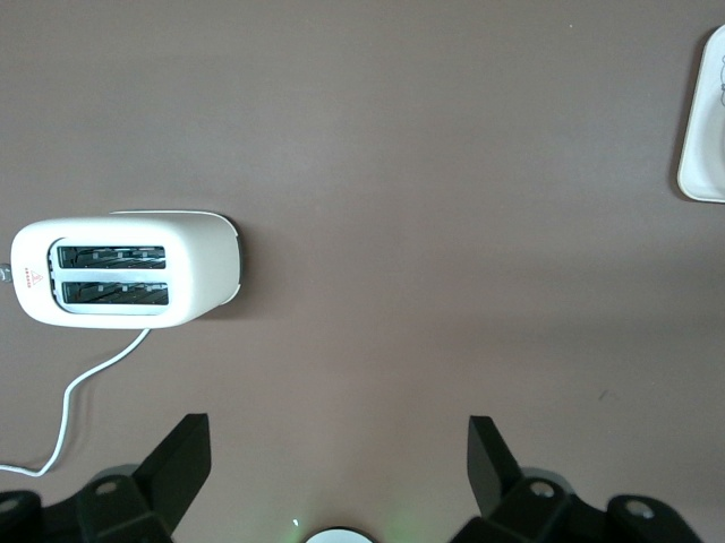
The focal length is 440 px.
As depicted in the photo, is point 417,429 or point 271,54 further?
point 417,429

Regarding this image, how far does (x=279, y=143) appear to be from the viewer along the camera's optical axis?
0.61 m

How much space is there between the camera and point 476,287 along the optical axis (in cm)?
62.8

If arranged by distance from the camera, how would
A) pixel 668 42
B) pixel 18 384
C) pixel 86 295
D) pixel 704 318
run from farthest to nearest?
pixel 18 384 → pixel 704 318 → pixel 668 42 → pixel 86 295

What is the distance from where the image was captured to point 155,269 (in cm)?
50.2

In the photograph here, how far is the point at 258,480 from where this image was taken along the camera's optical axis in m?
0.70

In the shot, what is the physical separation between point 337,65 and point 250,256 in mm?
292

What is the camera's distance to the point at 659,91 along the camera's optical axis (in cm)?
57.0

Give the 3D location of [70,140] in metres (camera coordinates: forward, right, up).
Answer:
(0.632, -0.429, 0.197)

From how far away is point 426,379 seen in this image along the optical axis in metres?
0.66

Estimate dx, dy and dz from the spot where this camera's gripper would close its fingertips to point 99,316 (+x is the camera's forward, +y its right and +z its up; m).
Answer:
(0.335, -0.296, 0.017)

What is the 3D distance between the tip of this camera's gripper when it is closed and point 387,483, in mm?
587

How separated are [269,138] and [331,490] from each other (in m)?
0.55

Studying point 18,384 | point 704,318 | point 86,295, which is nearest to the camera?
point 86,295

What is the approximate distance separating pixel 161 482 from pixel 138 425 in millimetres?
685

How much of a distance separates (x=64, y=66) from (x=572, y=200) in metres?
0.74

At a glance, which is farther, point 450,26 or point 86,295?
point 450,26

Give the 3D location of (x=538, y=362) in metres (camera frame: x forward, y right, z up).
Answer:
(0.640, 0.252, -0.126)

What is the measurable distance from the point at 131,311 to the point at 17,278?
0.13m

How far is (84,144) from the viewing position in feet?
2.07

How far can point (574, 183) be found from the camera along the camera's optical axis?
59.7 centimetres

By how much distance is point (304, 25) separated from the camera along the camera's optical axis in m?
0.59

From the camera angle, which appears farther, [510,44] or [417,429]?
[417,429]

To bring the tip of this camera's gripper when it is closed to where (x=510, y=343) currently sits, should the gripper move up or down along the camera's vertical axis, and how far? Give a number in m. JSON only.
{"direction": "down", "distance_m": 0.035}

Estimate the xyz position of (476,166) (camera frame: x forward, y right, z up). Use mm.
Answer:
(602, 151, 151)

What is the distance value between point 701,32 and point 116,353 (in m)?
0.93

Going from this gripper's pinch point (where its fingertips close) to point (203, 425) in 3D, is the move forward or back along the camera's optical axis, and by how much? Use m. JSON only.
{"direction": "back", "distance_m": 0.018}
